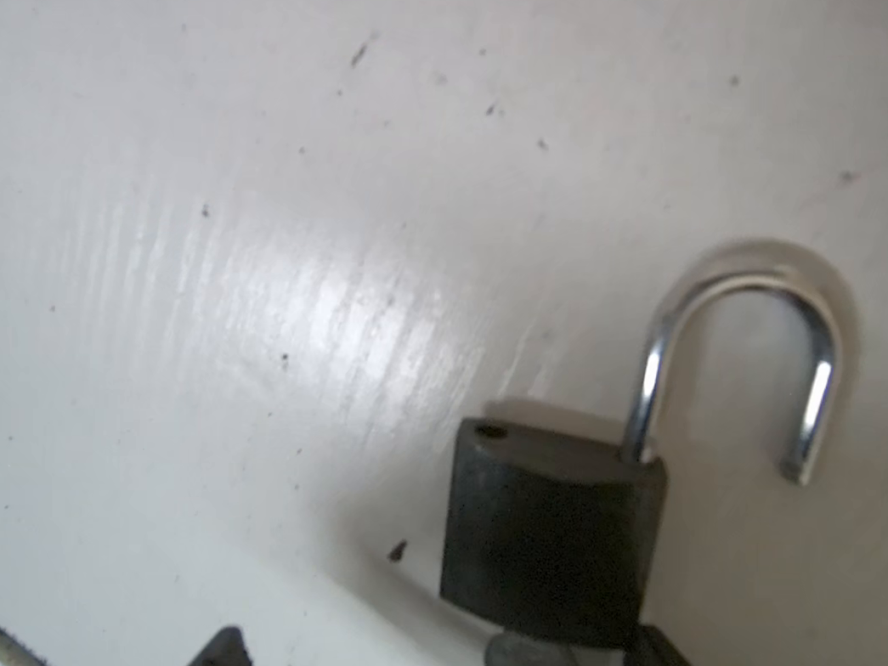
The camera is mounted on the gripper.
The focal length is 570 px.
(1) Which half of the frame is the better place to drop a tool that must not touch the shackle near (778,281), left or right?
Solution: left
(2) If the dark padlock near (551,501) is tapped gently on its right side as the camera sees it, so it shifts a bit, are the shackle near (778,281) and the dark padlock near (551,501) further apart or closer together afterwards?
Solution: further apart
(3) Turn the image a quarter turn anticlockwise: which of the shackle near (778,281) or the dark padlock near (551,501) is then nearer the left-hand edge?
Solution: the shackle
